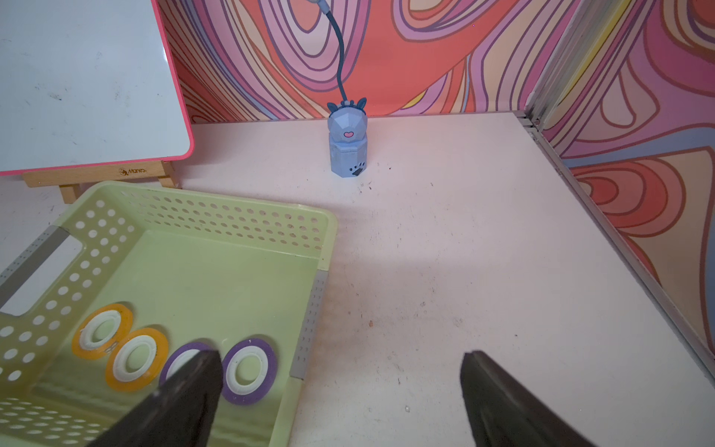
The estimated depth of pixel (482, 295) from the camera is 30 cm.
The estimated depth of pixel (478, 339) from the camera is 27 cm.
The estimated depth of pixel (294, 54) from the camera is 47 cm.
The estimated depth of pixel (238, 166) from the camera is 44 cm.
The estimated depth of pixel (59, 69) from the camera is 32 cm.
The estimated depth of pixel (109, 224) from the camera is 32 cm.
